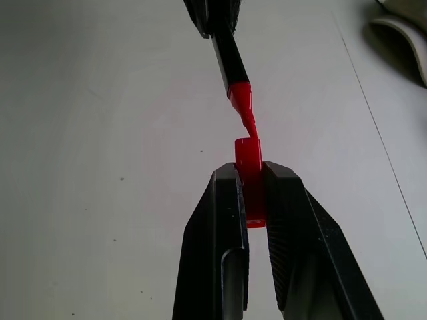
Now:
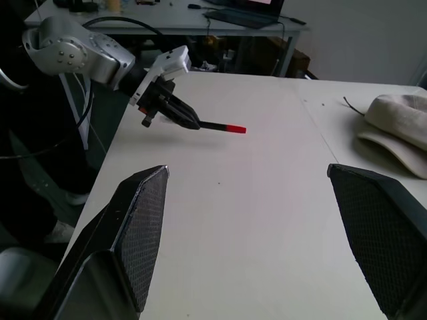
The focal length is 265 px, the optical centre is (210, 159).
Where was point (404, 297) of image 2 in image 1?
on the gripper
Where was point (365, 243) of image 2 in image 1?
on the gripper
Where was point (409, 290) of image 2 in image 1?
on the gripper
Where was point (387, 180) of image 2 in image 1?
on the gripper
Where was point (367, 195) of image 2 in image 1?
on the gripper
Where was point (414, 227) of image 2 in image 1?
on the gripper
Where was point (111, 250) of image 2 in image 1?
on the gripper
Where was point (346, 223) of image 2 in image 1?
on the gripper
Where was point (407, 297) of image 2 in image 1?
on the gripper
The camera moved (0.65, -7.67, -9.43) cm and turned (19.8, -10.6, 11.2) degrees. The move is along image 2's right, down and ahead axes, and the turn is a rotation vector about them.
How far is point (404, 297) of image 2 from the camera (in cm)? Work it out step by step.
In image 1: it moves with the camera, so can't triangulate
Estimated depth ≈ 6.4 cm
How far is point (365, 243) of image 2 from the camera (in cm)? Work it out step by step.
In image 1: it moves with the camera, so can't triangulate
Estimated depth ≈ 7.8 cm
